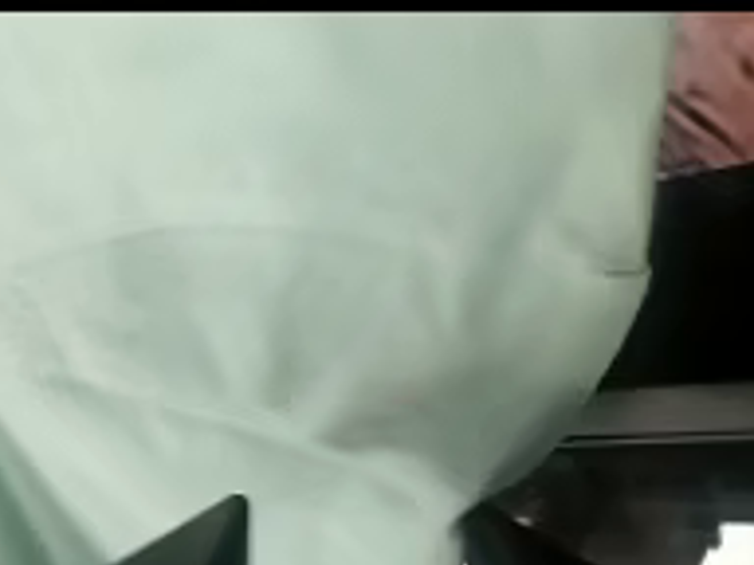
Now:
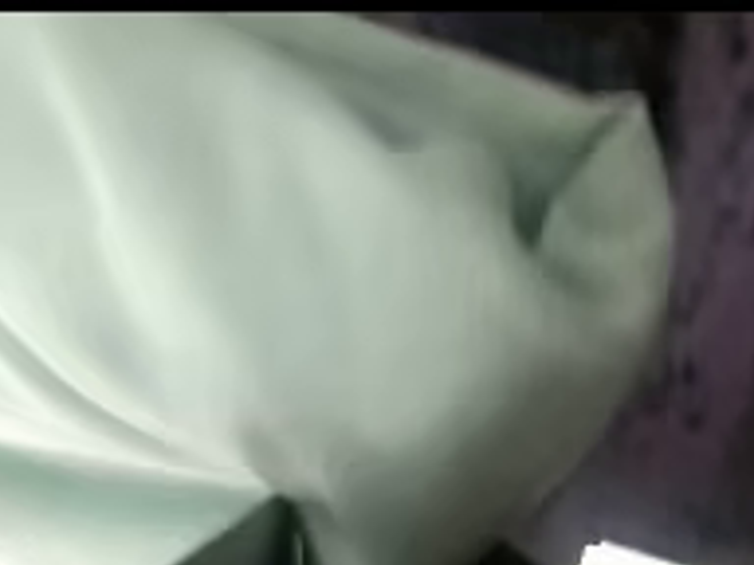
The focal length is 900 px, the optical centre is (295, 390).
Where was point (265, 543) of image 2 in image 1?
on the gripper
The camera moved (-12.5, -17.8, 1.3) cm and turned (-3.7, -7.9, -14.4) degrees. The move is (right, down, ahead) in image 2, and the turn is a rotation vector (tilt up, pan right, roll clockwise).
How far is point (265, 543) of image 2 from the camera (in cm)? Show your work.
In image 1: it moves with the camera, so can't triangulate
Estimated depth ~ 14.0 cm
